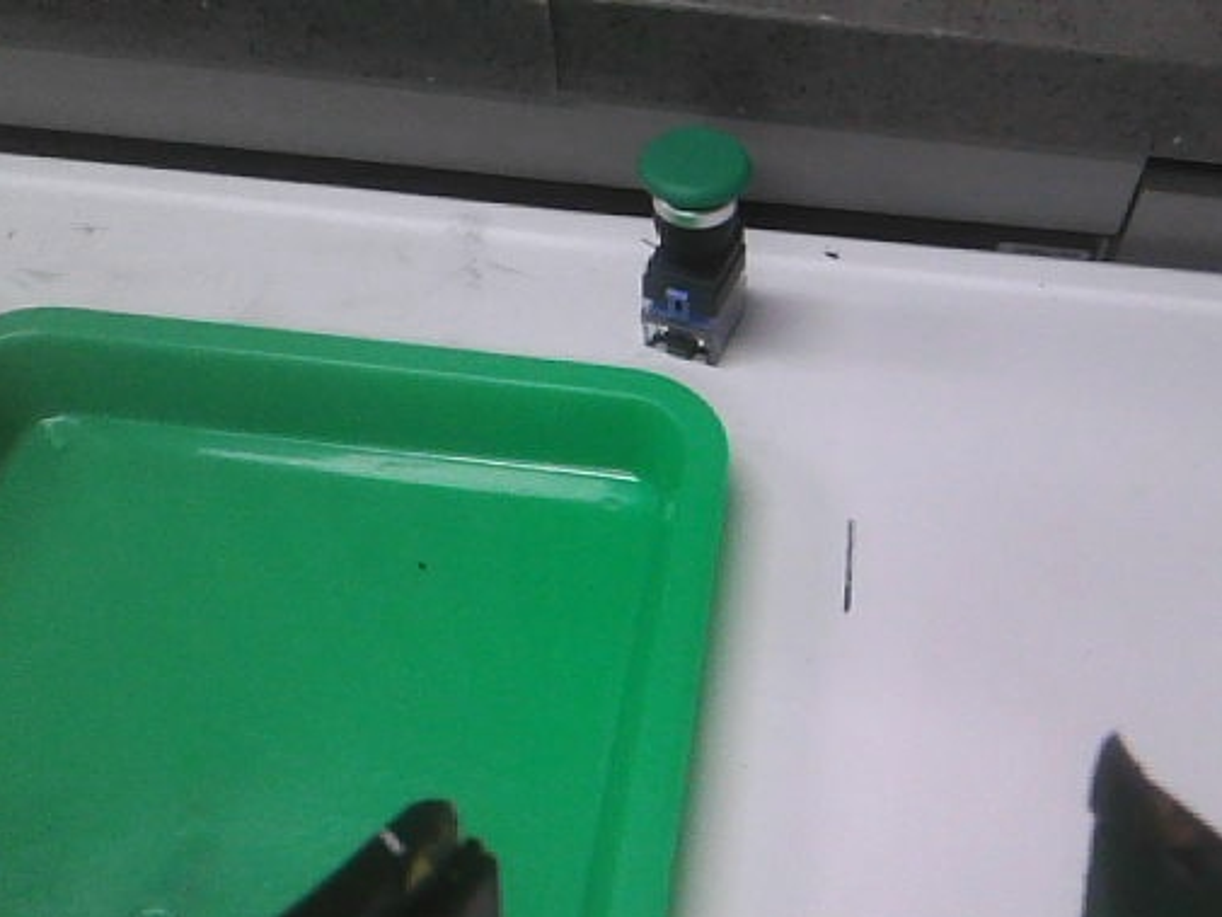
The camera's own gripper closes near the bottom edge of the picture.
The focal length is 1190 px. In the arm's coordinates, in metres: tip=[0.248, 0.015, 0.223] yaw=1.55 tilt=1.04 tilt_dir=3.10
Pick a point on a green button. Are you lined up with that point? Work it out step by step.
Green button: pixel (695, 168)
Spot straight below the gripper: below the image
Gap right in the image: about -0.021 m
Gap up in the image: about 0.301 m
Image right, in the arm's axes = (cos(yaw), sin(yaw)) = (cos(1.55), sin(1.55)) = (0.021, 1.000)
Image up, in the arm's axes = (-sin(yaw), cos(yaw)) = (-1.000, 0.021)
Move = gap right * image right + gap up * image up = -0.021 * (0.021, 1.000) + 0.301 * (-1.000, 0.021) = (-0.301, -0.015) m
Target = tip + move = (0.248, 0.015) + (-0.301, -0.015) = (-0.053, 0.000) m
Length of the move = sqrt((-0.301)^2 + (-0.015)^2) = 0.301 m
Lined up (within 0.02 m)? 0.301 >= 0.02, so no
